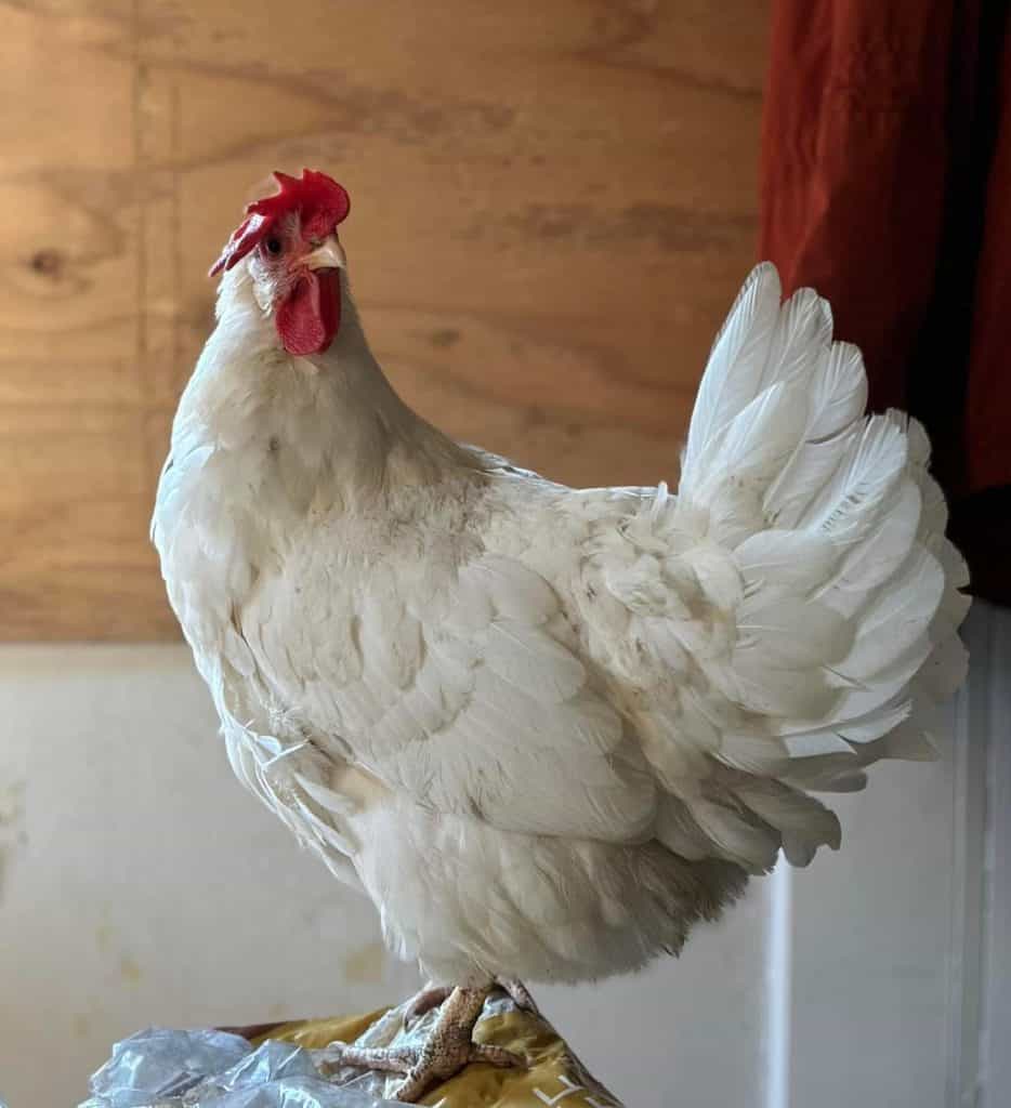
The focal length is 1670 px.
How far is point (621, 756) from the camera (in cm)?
70.0
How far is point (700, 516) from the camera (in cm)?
70.3
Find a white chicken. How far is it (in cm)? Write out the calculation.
Pixel: (546, 630)
Endpoints: (159, 516), (924, 742)
Size in the image = √((924 − 159)² + (742 − 516)²) = 798 px
True size ≈ 34.0 cm
Distance from the camera = focal length × true size ÷ size in the image = 1670 × 34.0 ÷ 798 = 71.2 cm
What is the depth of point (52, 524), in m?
1.033
